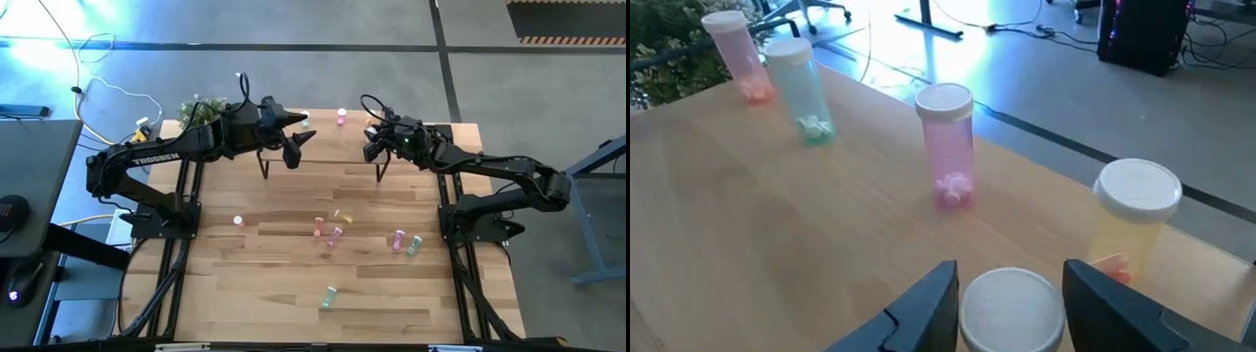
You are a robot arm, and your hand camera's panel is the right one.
In order to align with the salmon-red bottle at (740, 55), should the arm translate left or right? Answer: Left.
Is the gripper going to be short of the salmon-red bottle at (740, 55) even after moving 8.3 cm in the direction it points? Answer yes or no. Answer: Yes.
As seen by the hand camera, should the hand move up or down to line up on the salmon-red bottle at (740, 55)? Answer: Up.
